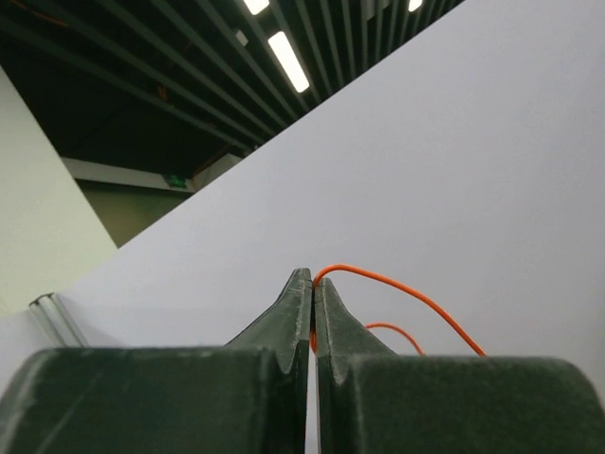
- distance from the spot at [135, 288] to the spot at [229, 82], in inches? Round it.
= 95
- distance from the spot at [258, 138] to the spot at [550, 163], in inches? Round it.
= 137
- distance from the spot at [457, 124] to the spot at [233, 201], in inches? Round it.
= 14
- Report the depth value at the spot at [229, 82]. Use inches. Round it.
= 112
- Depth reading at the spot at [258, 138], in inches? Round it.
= 153
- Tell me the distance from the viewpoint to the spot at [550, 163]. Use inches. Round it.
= 23
